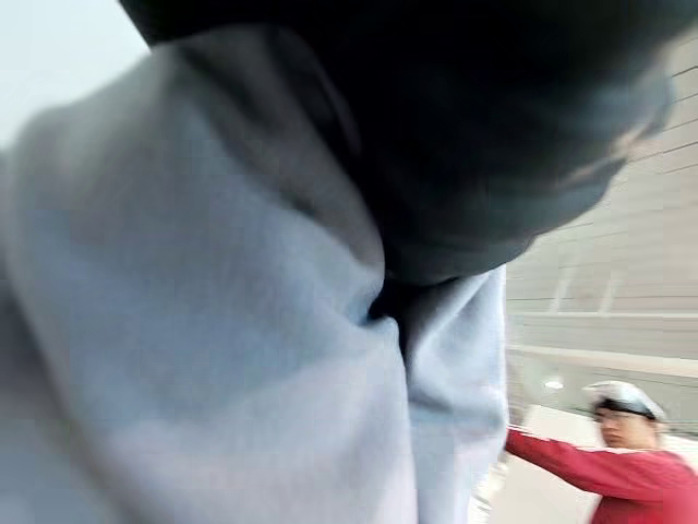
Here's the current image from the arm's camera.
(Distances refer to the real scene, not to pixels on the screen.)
**Question:** distance between the point at (568,162) and the point at (551,167)? Tell me briefly.
**Answer:** approx 0.1 in

**Question:** So how far is the point at (575,157) from the point at (271,420)? Tell me briefly.
**Answer:** Looks like 2.8 in.

**Question:** Work out how far the point at (575,157) is from the camera's viewpoint. Answer in a sentence.
**Answer:** That's 2.4 in.

**Question:** I'd like to know the distance between the point at (671,97) and the point at (544,39). Tell me briefly.
**Answer:** Looks like 1.3 in.

**Question:** How much distance separates the camera from the point at (452,143)? Tell me briefly.
**Answer:** Approximately 2.4 in.

**Question:** Give the depth of the point at (568,162) relative to the camera. Answer in a sentence.
**Answer:** That's 2.4 in.

